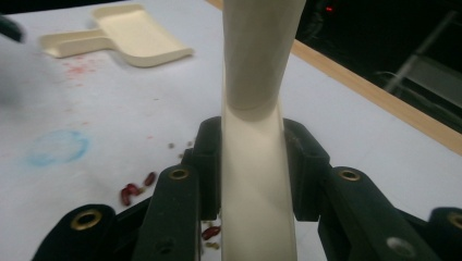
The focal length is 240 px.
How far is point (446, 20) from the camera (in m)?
1.174
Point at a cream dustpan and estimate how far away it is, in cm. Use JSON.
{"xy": [129, 34], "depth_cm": 39.0}
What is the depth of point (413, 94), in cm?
145.2
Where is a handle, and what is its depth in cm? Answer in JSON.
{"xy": [64, 45], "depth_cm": 31.4}
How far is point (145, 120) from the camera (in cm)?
27.4
